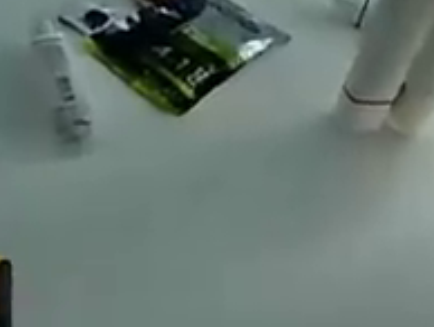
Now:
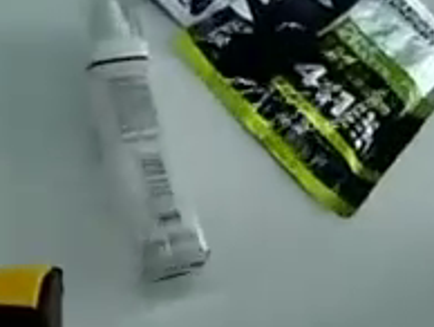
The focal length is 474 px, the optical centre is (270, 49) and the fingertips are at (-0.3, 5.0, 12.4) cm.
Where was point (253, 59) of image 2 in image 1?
[128, 48]
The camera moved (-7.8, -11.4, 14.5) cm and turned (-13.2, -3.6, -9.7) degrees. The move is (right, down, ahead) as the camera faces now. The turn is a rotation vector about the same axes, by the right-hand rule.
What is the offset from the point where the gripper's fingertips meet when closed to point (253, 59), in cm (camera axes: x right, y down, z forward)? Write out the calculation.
In image 1: (128, 48)
Lens distortion: small
Without the rotation = (128, 48) rotated by (13.2, 3.6, 9.7) degrees = (167, -84)
Shift in y = -84 - 59 = -143 px
Pixels from centre = -84 - 49 = -133 px
Depth = (focal length · move down - pixels from centre · move ahead) / shift = (474 · (-11.4) - (-133) · 14.5) / (-143) = (-5403.6 - (-1928.5)) / (-143) = -3475.1 / (-143) = 24.3 cm
Right of the camera = (x - centre x) · depth / focal length = (253 - 270) · 24.3 / 474 = -0.9 cm
Down from the camera = (y - centre y) · depth / focal length = (59 - 49) · 24.3 / 474 = 0.5 cm
Offset = (right, down, depth) - fingertips = (-0.9, 0.5, 24.3) - (-0.3, 5.0, 12.4) = (-0.6, -4.5, 11.9) cm
Between the fingers? no
